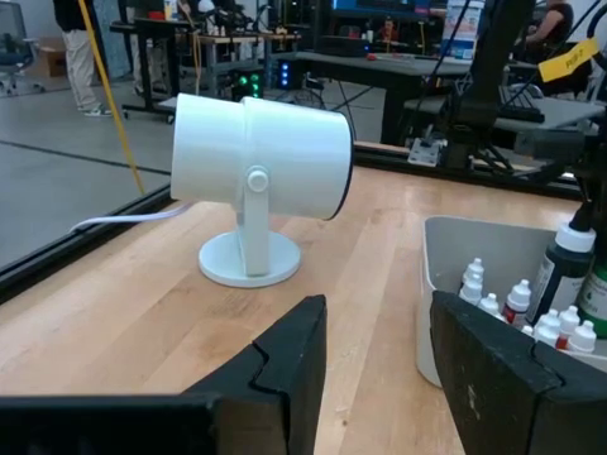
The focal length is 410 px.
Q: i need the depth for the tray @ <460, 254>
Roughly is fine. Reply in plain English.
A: It's about 370 mm away.
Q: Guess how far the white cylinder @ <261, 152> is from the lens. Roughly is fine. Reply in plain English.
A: Roughly 341 mm from the viewpoint.
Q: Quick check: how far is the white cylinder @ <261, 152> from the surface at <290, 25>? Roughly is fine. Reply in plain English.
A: Roughly 3925 mm in a straight line.
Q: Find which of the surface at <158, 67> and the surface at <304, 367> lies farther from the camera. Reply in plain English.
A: The surface at <158, 67>, by depth.
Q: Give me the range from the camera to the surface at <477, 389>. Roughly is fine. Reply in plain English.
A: About 75 mm.
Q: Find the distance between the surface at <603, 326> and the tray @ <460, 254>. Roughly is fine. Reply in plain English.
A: About 131 mm.
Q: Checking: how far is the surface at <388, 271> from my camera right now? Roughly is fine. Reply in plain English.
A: Looks like 418 mm.
